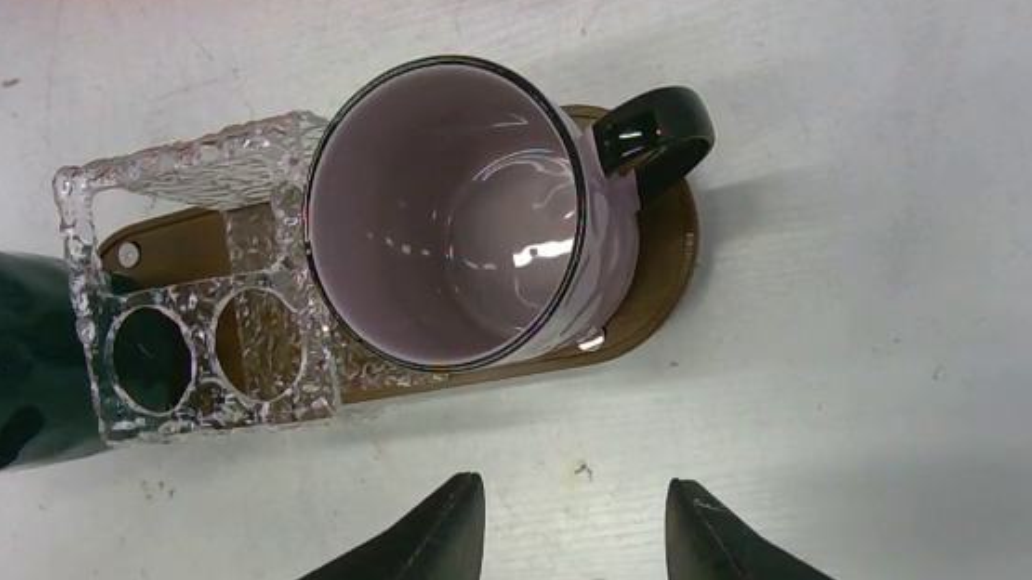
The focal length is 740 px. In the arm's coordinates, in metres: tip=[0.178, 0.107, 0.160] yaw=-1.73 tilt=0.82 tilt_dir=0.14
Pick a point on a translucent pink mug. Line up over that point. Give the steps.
Translucent pink mug: pixel (471, 225)
Where the gripper would land: (691, 411)
Offset right in the image ≈ -0.079 m
Offset up in the image ≈ 0.072 m
Image right, in the arm's axes = (cos(yaw), sin(yaw)) = (cos(-1.73), sin(-1.73)) = (-0.159, -0.987)
Image up, in the arm's axes = (-sin(yaw), cos(yaw)) = (0.987, -0.159)
Move = offset right · image right + offset up · image up = -0.079 · (-0.159, -0.987) + 0.072 · (0.987, -0.159) = (0.084, 0.067) m
Goal = tip + move = (0.178, 0.107) + (0.084, 0.067) = (0.262, 0.174) m
Length of the move = √(0.084² + 0.067²) = 0.107 m
Lined up to begin with (within 0.02 m)? 0.107 ≥ 0.02, so no
